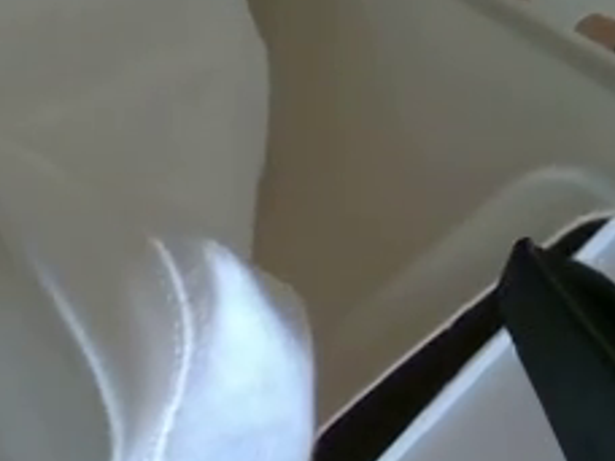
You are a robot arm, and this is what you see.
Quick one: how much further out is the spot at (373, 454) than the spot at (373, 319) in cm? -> 45.8
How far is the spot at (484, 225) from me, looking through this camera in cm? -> 27.7
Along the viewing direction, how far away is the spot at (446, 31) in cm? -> 30.9
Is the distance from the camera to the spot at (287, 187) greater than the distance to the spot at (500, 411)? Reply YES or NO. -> NO
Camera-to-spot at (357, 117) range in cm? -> 31.3
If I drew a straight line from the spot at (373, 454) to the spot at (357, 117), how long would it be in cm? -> 48.0
